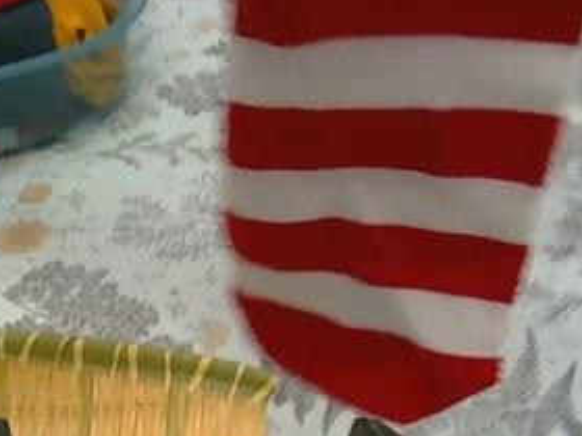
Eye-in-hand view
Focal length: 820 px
### From the camera's viewpoint, is the spot at pixel (543, 395) closer in than the spot at pixel (244, 131)? (yes/no)
no

### camera to the spot at pixel (551, 399) distance pls
Roughly is fine.
377 mm

### distance from the spot at pixel (543, 395) to the spot at pixel (269, 106)? Roughly is fine.
253 mm

### Is the spot at pixel (188, 339) more in the foreground than the spot at pixel (269, 106)? (yes/no)
no

### So how far away from us is the spot at pixel (558, 77) in this picture? Roughly is fine.
186 mm

### how far apart the spot at pixel (244, 131) and the spot at pixel (437, 302)
Roughly is fine.
64 mm

### Depth to the spot at pixel (437, 302), please. Roughly is fine.
205 mm

### Distance of the spot at pixel (558, 77) relative to the spot at pixel (188, 339)? Roughly is fine.
263 mm

